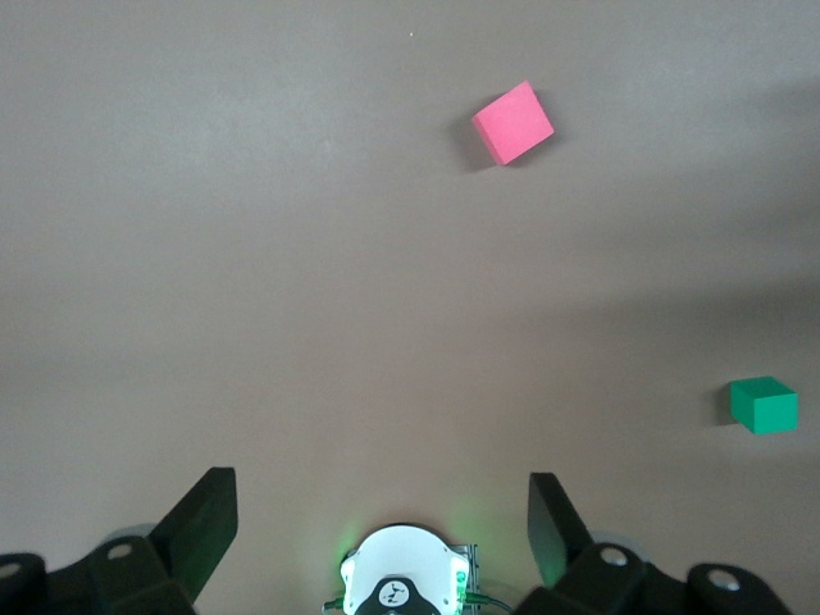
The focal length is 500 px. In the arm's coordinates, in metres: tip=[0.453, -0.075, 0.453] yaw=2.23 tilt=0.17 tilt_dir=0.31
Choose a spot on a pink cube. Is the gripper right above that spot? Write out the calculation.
Pink cube: pixel (510, 124)
Going straight down, the gripper lands at: (426, 273)
Offset right in the image: about 0.089 m
Offset up in the image: about 0.162 m
Image right, in the arm's axes = (cos(yaw), sin(yaw)) = (cos(2.23), sin(2.23)) = (-0.612, 0.790)
Image up, in the arm's axes = (-sin(yaw), cos(yaw)) = (-0.790, -0.612)
Move = offset right * image right + offset up * image up = 0.089 * (-0.612, 0.790) + 0.162 * (-0.790, -0.612) = (-0.182, -0.029) m
New position = tip + move = (0.453, -0.075) + (-0.182, -0.029) = (0.271, -0.104) m
Length of the move = sqrt((-0.182)^2 + (-0.029)^2) = 0.184 m
Lined up (within 0.02 m)? 0.184 >= 0.02, so no
